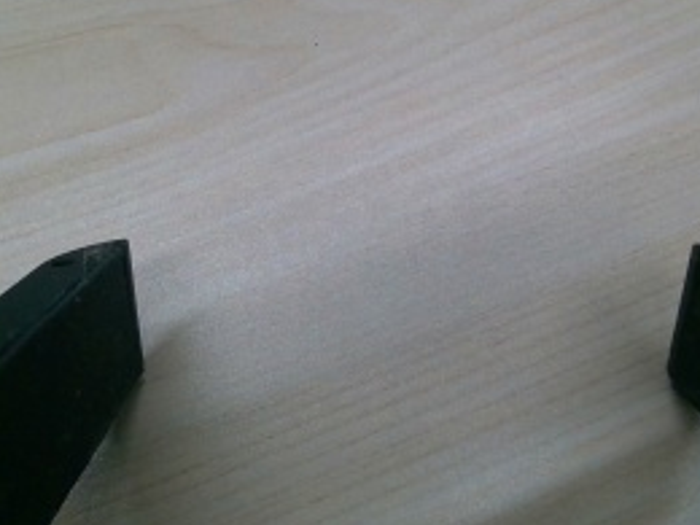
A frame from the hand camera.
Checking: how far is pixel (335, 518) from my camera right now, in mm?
Somewhere near 92 mm.

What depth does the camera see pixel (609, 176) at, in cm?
Around 11.5 cm.

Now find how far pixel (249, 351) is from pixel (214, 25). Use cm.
approx 7.8 cm

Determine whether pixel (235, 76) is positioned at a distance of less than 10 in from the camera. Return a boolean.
True

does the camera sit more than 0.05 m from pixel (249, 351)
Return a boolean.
True

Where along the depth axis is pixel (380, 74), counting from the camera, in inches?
About 5.0 in.

